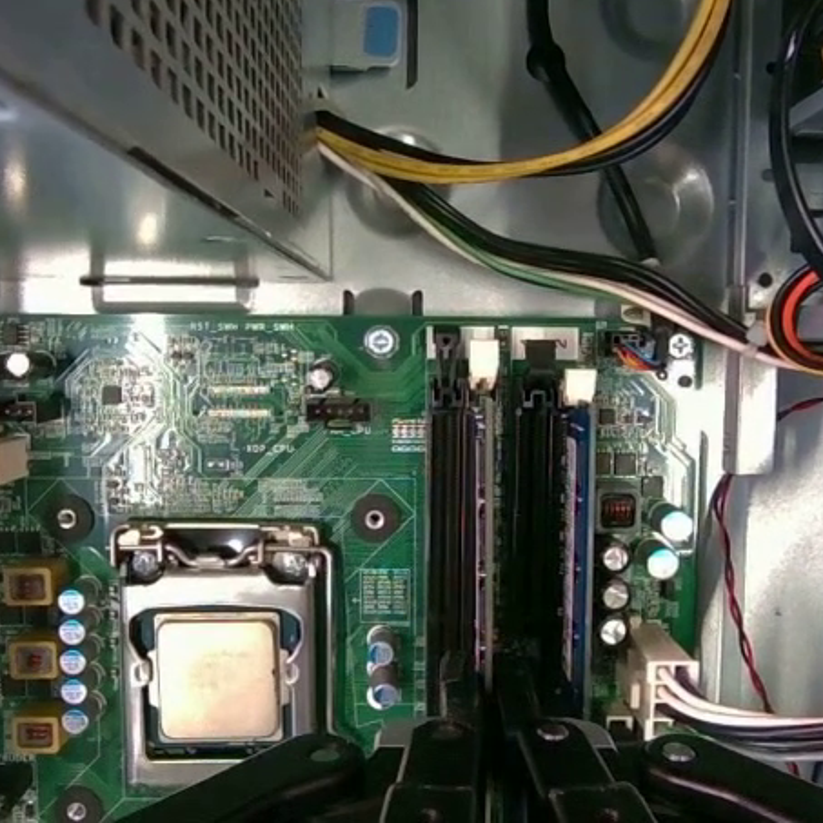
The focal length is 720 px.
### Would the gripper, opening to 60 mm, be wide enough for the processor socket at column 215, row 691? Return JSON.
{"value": true}

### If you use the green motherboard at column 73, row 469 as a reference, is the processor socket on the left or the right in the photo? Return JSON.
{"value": "right"}

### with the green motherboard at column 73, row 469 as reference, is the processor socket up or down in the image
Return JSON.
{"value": "down"}

